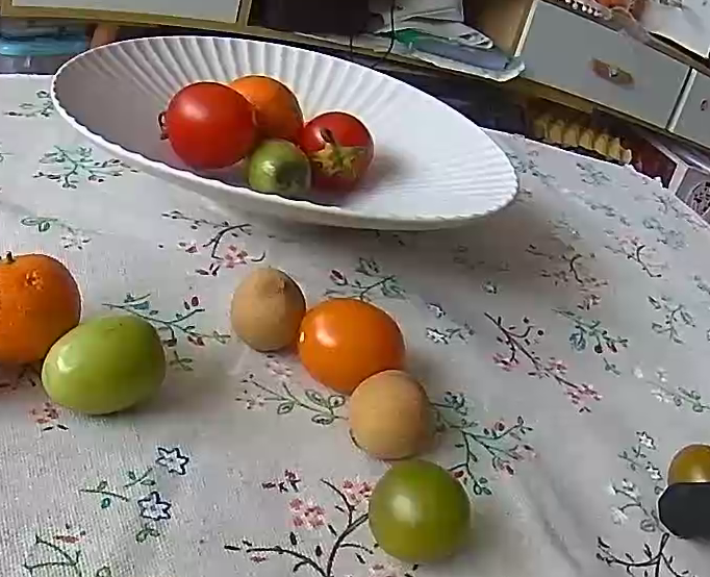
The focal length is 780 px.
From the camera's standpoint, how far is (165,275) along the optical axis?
28.1cm

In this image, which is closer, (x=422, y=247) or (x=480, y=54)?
(x=422, y=247)

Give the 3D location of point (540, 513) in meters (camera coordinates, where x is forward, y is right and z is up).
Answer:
(0.237, 0.062, -0.068)

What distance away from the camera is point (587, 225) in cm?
49.0

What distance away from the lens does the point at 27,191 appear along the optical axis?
311 mm

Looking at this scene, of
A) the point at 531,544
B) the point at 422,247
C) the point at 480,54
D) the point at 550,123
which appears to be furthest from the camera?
the point at 550,123

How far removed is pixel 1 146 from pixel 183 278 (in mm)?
135

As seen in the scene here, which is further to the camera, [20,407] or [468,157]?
[468,157]

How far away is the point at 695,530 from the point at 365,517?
12.8 cm

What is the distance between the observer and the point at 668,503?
10.04 inches

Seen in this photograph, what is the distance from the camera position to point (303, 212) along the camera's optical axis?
266 mm

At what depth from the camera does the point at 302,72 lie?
0.430 m

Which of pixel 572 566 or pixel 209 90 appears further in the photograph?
pixel 209 90

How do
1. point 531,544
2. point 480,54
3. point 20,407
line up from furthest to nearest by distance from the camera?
point 480,54, point 531,544, point 20,407

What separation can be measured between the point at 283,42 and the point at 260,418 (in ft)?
3.897

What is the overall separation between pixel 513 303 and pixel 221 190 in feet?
0.499

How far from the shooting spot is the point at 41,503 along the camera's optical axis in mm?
178

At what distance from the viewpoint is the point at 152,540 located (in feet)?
0.593

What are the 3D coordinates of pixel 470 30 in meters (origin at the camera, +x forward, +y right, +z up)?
(1.419, 0.238, 0.492)

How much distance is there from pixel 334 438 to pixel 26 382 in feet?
0.312

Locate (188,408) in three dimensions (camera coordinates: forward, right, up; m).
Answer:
(0.226, -0.049, -0.036)

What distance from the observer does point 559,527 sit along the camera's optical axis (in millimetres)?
235

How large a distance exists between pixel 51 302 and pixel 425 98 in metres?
0.271
